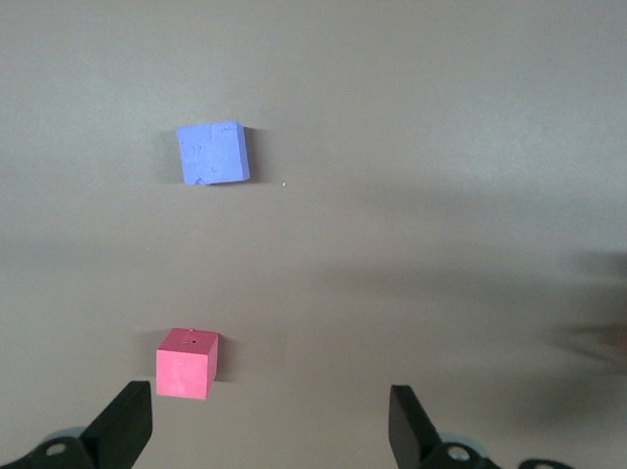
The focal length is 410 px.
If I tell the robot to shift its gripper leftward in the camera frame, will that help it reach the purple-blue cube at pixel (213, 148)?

Yes

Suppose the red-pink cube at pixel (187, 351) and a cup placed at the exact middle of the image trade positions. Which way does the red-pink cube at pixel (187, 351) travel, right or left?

Right

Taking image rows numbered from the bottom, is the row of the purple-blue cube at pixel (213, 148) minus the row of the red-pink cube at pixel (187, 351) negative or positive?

Positive

